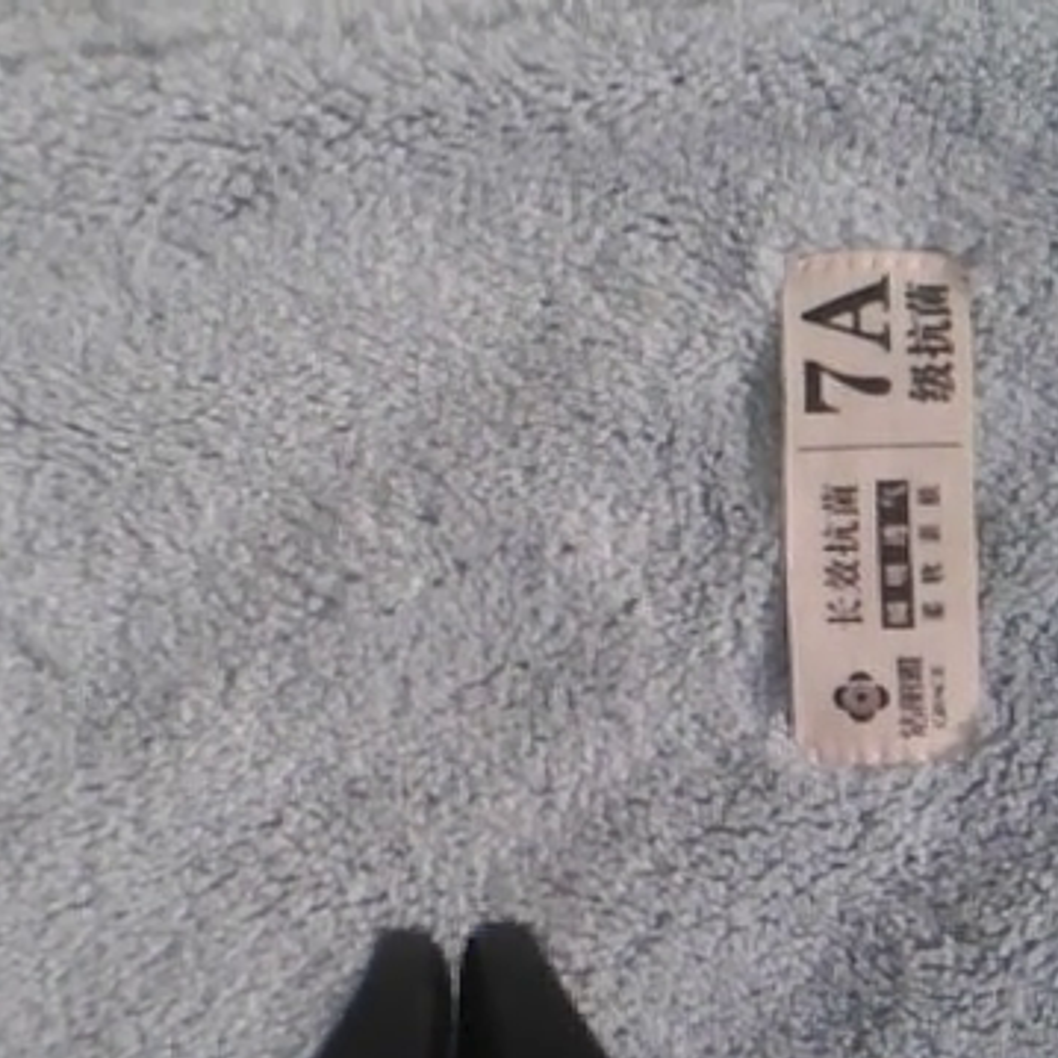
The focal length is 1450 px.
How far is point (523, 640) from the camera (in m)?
0.168
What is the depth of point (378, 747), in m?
0.170
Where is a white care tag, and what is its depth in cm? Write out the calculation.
Location: (876, 337)
Edges: (873, 251), (886, 760)
Apparent size = √((886 - 873)² + (760 - 251)²) = 509 px
Physical size ≈ 5.8 cm
Depth = focal length · physical size / apparent size = 1450 · 5.8 / 509 = 16.5 cm
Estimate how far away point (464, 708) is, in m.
0.169
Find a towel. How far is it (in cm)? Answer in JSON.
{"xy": [151, 473], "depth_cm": 17.4}
